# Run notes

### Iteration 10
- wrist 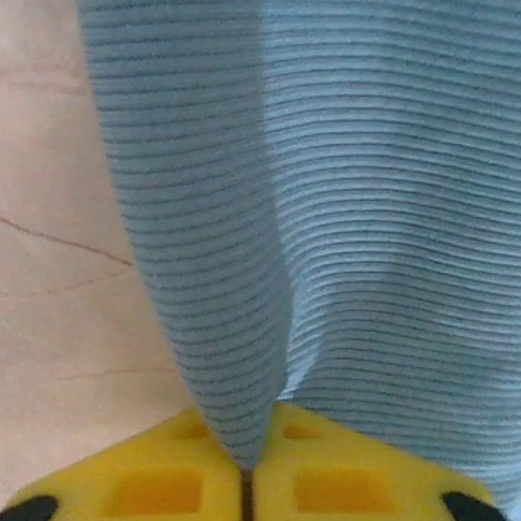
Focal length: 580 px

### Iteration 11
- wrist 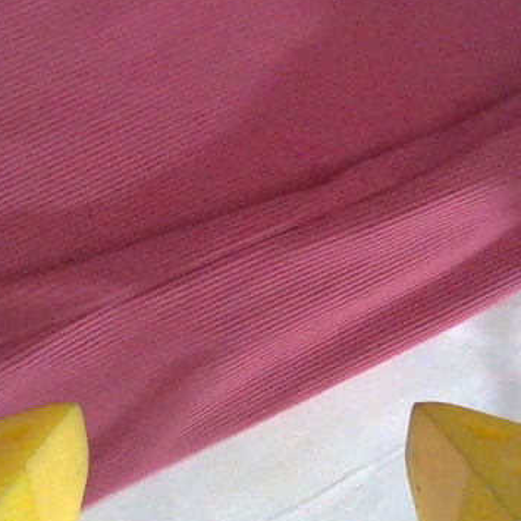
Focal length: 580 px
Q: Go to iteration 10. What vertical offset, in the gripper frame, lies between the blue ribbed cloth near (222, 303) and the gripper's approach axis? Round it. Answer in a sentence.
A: Looking through the wrist camera, the vertical separation between the gripper's forward line and the blue ribbed cloth near (222, 303) is 3 centimeters up.
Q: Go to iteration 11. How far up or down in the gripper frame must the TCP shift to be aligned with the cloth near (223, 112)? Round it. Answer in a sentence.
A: Aligning the fingers with the cloth near (223, 112), as seen in the wrist camera, takes a vertical move of 3 centimeters up.
